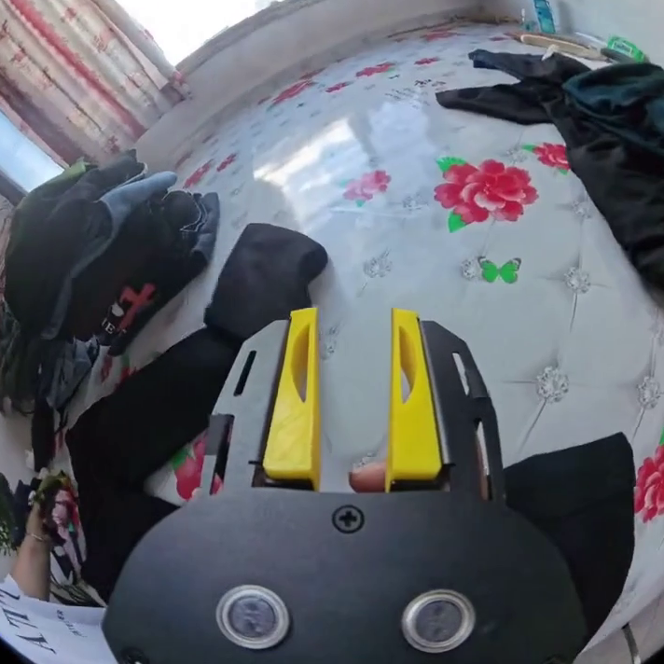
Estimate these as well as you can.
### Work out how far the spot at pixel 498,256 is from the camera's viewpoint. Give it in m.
0.287 meters.

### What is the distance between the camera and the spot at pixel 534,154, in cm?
31.0 centimeters.

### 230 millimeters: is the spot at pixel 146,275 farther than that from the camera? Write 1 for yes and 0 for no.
1

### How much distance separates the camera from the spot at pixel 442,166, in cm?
38.1 centimeters.

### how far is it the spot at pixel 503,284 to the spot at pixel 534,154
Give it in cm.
29.9 centimeters.

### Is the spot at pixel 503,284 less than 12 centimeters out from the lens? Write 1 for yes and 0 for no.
0

